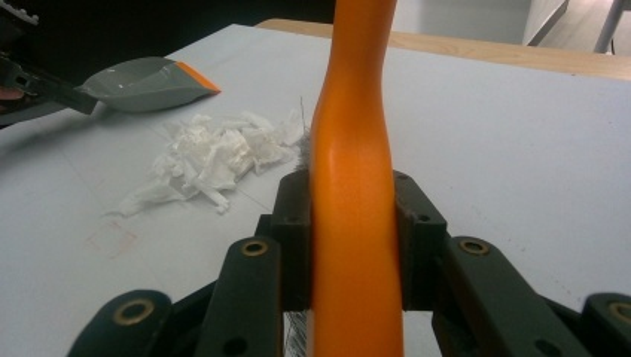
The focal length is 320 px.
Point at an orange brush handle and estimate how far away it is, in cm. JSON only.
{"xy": [356, 329], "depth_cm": 7.1}
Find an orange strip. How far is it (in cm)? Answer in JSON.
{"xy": [195, 76], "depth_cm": 44.7}
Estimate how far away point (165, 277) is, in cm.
23.1
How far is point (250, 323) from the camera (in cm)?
5.0
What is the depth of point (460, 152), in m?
0.274
